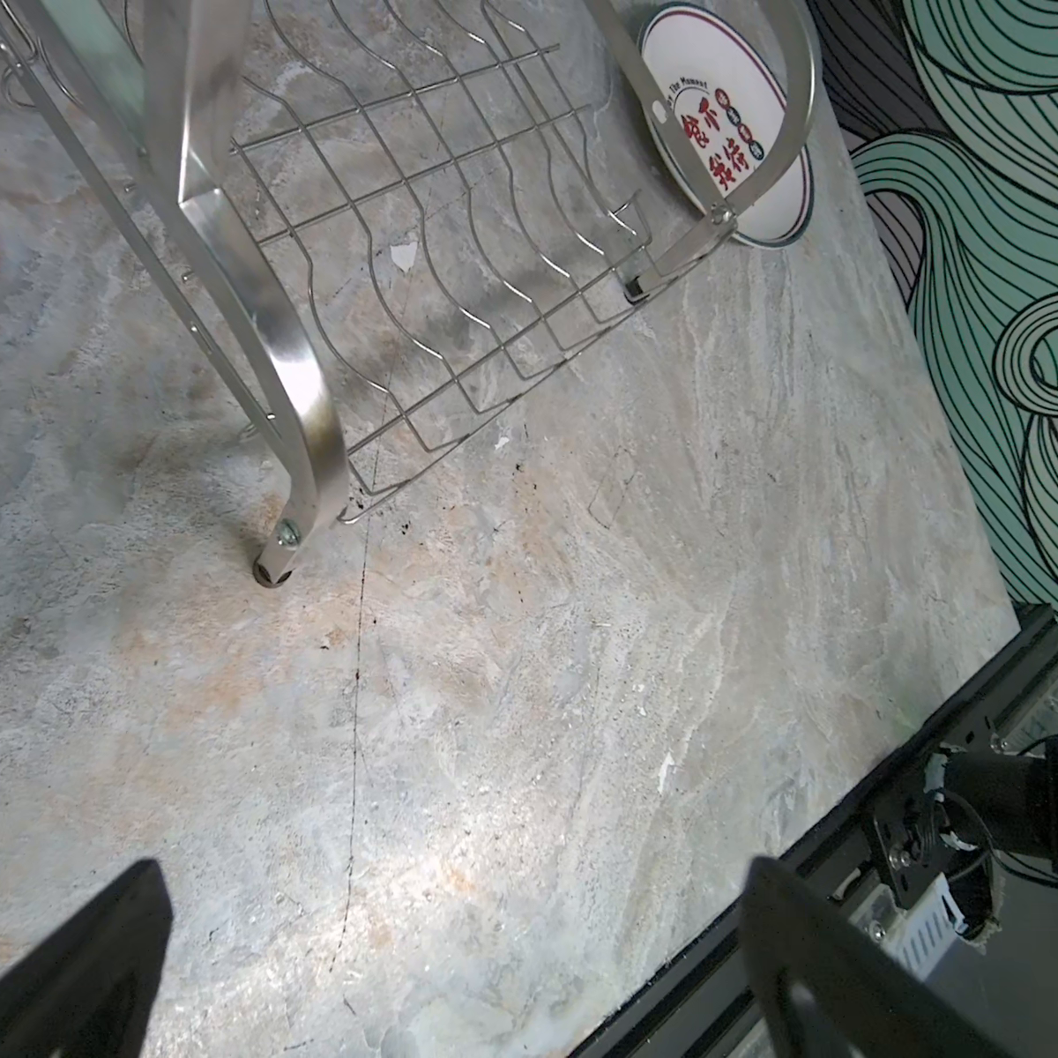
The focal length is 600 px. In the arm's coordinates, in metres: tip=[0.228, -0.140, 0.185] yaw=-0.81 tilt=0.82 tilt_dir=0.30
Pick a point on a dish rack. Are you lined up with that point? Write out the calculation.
Dish rack: at (352, 160)
Where the gripper would land if lowered straight down: (267, 774)
Offset right in the picture ≈ 0.024 m
Offset up in the picture ≈ 0.301 m
Picture right, in the arm's axes = (cos(yaw), sin(yaw)) = (cos(-0.81), sin(-0.81)) = (0.689, -0.724)
Picture up, in the arm's axes = (-sin(yaw), cos(yaw)) = (0.724, 0.689)
Move = offset right * picture right + offset up * picture up = 0.024 * (0.689, -0.724) + 0.301 * (0.724, 0.689) = (0.234, 0.190) m
New position = tip + move = (0.228, -0.140) + (0.234, 0.190) = (0.462, 0.050) m
Length of the move = sqrt(0.234^2 + 0.190^2) = 0.301 m
Lined up (within 0.02 m)? 0.301 >= 0.02, so no
